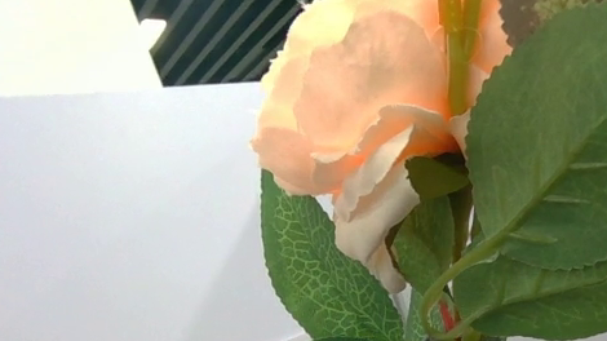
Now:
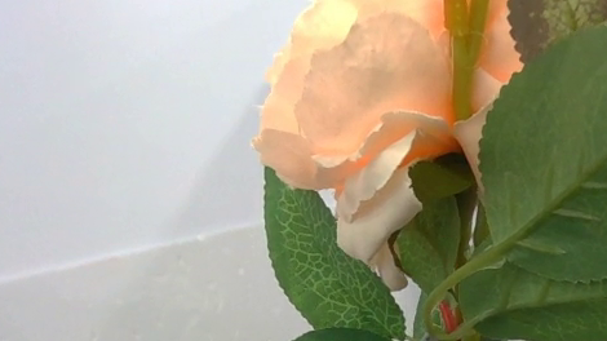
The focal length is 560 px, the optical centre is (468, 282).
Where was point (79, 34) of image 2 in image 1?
[77, 206]
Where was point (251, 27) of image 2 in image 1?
[232, 174]
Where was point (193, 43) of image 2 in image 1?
[180, 197]
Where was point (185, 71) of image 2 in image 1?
[174, 224]
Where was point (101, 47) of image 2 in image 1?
[97, 214]
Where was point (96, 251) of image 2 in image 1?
out of view
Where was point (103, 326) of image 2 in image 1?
out of view
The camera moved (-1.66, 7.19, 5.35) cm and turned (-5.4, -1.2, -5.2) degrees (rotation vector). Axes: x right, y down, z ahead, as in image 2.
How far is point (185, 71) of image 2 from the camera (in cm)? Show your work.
In image 1: (174, 224)
Lens distortion: small
With the camera's turn undone = (174, 224) rotated by (5.4, 1.2, 5.2) degrees = (193, 145)
Shift in y = 145 - 71 = 74 px
Pixels from centre = 145 - 282 = -137 px
Depth = (focal length × move down - pixels from centre × move ahead) / shift = (560 × 7.19 - (-137) × 5.35) / 74 = (4026.4 - (-732.95)) / 74 = 4759.35 / 74 = 64.3 cm
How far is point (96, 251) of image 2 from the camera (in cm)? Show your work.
In image 1: out of view, so can't triangulate
Depth ≈ 57.2 cm
